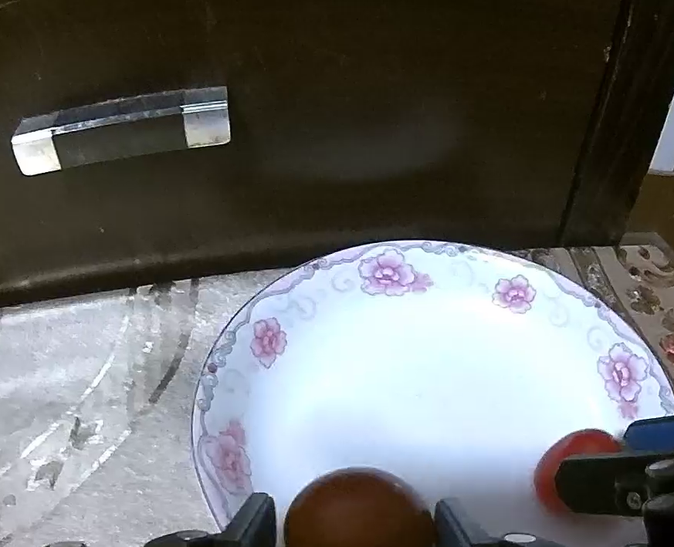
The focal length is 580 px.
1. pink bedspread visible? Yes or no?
no
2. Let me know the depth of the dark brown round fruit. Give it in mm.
129 millimetres
